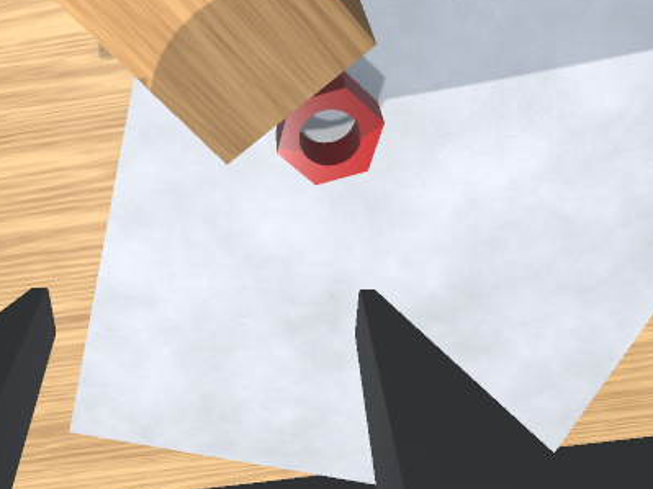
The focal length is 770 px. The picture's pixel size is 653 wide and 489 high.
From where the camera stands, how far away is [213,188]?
0.339 m

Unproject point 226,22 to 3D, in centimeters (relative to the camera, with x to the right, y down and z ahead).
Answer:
(-2.8, -6.3, 21.3)

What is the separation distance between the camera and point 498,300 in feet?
1.275

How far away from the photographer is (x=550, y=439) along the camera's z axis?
0.451m

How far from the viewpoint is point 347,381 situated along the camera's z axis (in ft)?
1.357

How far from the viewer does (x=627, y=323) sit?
404 mm

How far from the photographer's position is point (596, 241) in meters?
0.373

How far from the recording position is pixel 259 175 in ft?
1.107

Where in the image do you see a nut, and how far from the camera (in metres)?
(342, 149), 0.322 metres

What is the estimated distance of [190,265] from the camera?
36.2cm
